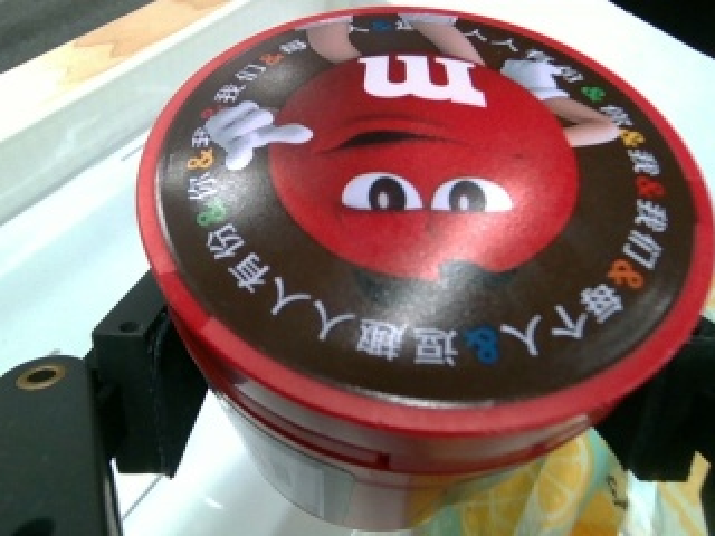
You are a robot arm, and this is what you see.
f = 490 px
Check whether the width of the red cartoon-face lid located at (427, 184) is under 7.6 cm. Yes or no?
yes

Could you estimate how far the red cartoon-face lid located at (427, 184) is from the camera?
Roughly 2.4 in.

